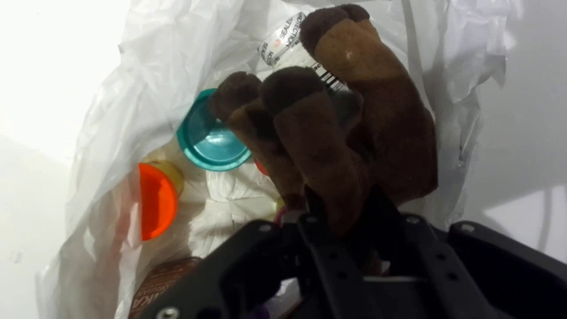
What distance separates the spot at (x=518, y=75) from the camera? 26.7 centimetres.
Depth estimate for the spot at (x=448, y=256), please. 9.7 centimetres.
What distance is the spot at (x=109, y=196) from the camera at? 16.6 centimetres.
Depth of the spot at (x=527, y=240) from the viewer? 30.0 centimetres.
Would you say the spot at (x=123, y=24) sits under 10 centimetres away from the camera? No.
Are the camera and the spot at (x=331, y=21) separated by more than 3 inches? Yes.
